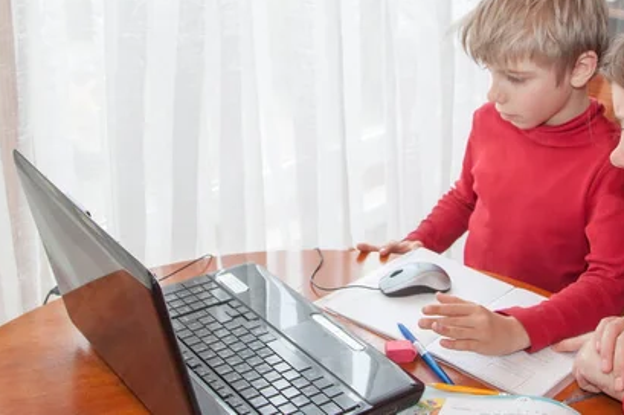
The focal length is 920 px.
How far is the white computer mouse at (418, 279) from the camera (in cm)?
127.1
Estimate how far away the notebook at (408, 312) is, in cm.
120.7
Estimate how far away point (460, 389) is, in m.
1.035
